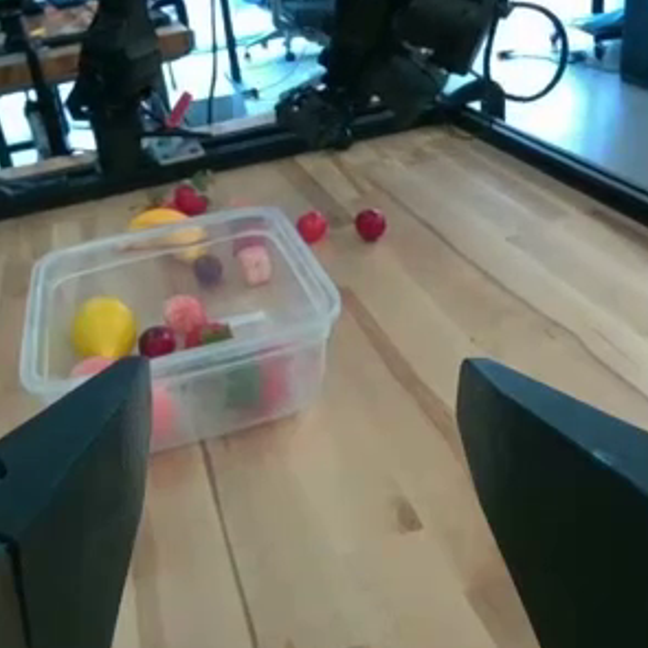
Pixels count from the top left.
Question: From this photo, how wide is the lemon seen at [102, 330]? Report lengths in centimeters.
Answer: 3.9 cm

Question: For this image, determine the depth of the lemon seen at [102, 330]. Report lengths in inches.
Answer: 17.2 in

